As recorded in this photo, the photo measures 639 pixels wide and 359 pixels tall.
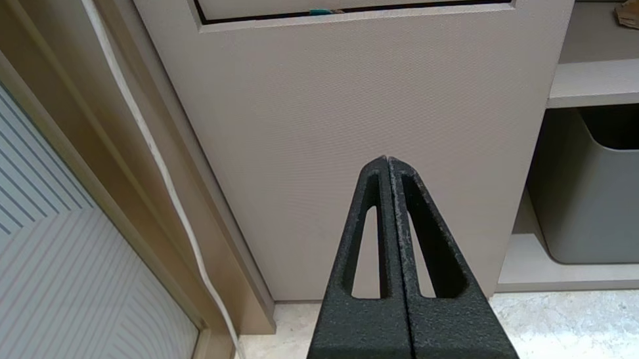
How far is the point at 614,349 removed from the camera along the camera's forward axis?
2.183 feet

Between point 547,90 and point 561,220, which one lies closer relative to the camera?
point 547,90

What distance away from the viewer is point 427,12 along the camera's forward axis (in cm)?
39.9

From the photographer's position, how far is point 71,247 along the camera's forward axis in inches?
19.09

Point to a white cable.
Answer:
(150,142)

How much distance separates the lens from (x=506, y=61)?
42.0 centimetres

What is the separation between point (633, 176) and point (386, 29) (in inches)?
16.86

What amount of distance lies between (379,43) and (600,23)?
0.341m

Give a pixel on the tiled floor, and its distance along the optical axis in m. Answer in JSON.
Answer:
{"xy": [588, 321], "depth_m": 0.701}

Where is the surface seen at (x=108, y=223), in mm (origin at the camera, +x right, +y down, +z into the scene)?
(-263, 56, 551)

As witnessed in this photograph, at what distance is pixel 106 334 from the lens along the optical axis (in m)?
0.530

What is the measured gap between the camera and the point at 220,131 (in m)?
0.549

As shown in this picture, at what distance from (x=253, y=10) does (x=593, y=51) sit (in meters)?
0.407

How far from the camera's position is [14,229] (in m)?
0.413

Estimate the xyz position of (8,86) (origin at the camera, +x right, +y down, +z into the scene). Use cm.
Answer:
(-27.9, -8.3, 40.3)

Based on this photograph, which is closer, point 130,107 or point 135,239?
point 130,107

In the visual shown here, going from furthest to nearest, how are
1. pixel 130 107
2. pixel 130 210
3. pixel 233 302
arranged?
pixel 233 302
pixel 130 210
pixel 130 107

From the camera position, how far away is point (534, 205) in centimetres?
83.2

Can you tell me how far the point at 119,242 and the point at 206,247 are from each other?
0.125 meters
